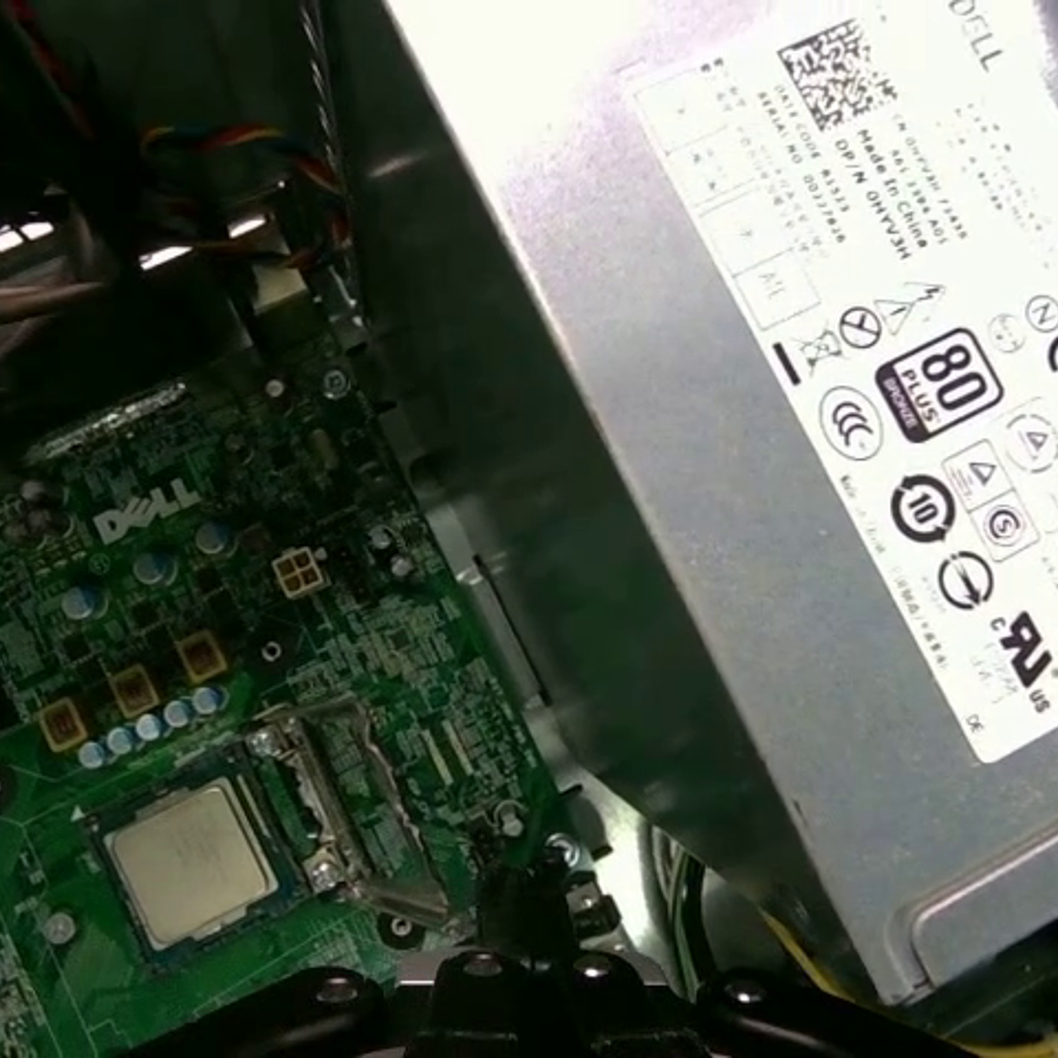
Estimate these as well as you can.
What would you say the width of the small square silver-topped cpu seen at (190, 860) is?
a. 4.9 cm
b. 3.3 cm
b
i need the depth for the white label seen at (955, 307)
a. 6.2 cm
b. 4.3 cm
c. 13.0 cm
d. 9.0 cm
d
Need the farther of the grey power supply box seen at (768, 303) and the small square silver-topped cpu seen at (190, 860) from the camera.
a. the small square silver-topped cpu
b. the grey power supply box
a
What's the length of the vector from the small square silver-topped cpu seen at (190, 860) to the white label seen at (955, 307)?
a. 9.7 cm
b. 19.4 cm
b
